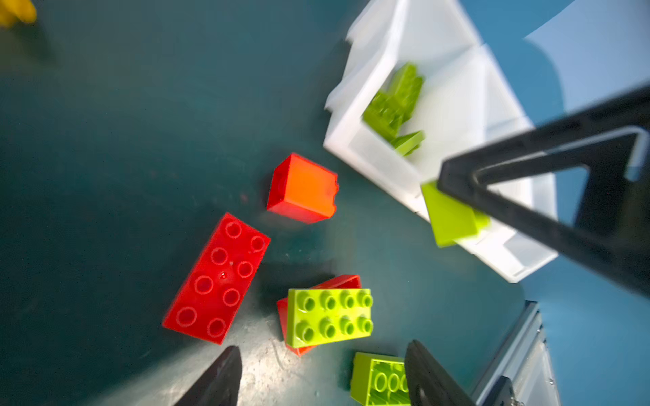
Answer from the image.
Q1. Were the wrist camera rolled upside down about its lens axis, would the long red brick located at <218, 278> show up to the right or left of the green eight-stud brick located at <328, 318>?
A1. right

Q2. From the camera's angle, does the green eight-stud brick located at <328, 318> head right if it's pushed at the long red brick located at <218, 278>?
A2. no

